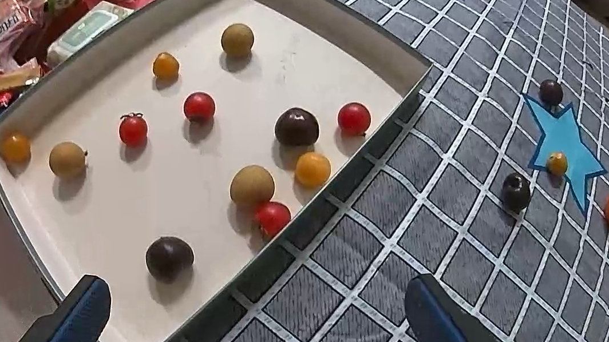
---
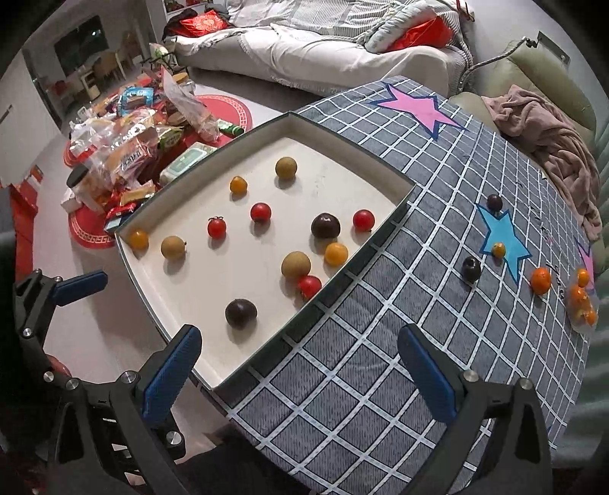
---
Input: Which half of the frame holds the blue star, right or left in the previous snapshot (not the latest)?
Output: right
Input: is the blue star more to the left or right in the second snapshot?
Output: right
